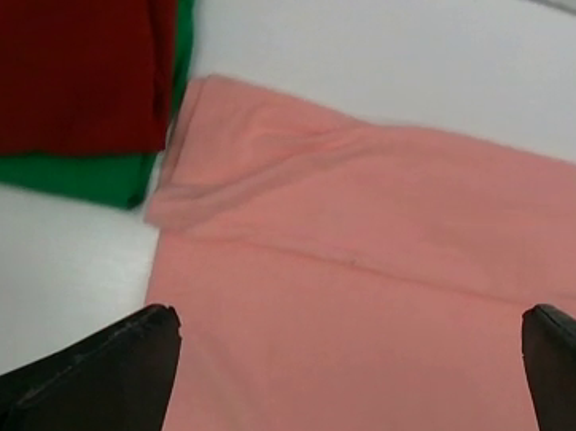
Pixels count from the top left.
**In the actual world, the surface at (296, 108) is how far from the surface at (183, 5)?
a) 276 millimetres
b) 99 millimetres
c) 196 millimetres
d) 139 millimetres**
b)

**Give me the range from the camera to the surface at (296, 108).
a) 681 millimetres
b) 1039 millimetres
c) 446 millimetres
d) 292 millimetres**
c)

**How far away from the viewer does the surface at (132, 366) sit?
a) 125 millimetres
b) 80 millimetres**
a)

**At what distance from the camera does the surface at (91, 196) appear?
a) 710 millimetres
b) 2089 millimetres
c) 1218 millimetres
d) 414 millimetres**
d)

**Depth estimate for the surface at (107, 210), please.
a) 863 millimetres
b) 432 millimetres**
b)

**For this image, determine the depth of the surface at (183, 5).
a) 752 millimetres
b) 428 millimetres**
b)

**Tell me how far into the scene the surface at (544, 223) sits, measured from the camera.
a) 435 millimetres
b) 660 millimetres
c) 1525 millimetres
d) 1004 millimetres**
a)

**What is the depth value of the surface at (479, 191)?
a) 438 millimetres
b) 689 millimetres
c) 1082 millimetres
d) 279 millimetres**
a)

